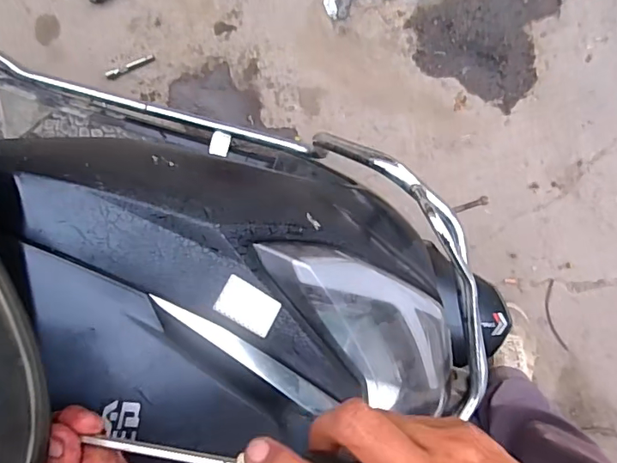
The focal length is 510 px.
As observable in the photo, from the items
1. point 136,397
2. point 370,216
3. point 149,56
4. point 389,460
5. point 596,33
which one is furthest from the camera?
point 149,56

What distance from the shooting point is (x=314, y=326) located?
43.5 centimetres

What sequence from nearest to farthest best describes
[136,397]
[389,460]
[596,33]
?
[389,460]
[136,397]
[596,33]

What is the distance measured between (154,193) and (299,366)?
18.0 centimetres

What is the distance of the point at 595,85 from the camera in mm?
1049

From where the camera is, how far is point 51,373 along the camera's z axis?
337mm

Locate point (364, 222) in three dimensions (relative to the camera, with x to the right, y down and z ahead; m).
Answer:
(0.064, -0.012, 0.571)

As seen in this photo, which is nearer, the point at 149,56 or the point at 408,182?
the point at 408,182

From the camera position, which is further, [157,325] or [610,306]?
[610,306]

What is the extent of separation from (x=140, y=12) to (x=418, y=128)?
713 millimetres

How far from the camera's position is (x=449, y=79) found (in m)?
1.101

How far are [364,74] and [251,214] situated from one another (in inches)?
31.76

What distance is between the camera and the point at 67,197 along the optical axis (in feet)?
1.166

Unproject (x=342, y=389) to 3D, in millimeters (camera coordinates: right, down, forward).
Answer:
(31, 135, 450)

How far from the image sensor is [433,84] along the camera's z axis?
1107 mm

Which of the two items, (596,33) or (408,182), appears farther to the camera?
(596,33)

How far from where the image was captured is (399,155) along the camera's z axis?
114.3 centimetres

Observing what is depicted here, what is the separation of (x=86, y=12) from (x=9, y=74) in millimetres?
430

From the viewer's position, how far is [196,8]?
1155 mm

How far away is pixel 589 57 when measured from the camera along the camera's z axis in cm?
104.6

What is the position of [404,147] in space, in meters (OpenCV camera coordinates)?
(0.222, -0.195, 1.139)

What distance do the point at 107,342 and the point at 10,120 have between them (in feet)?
2.244

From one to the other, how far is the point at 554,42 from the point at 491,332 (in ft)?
2.245
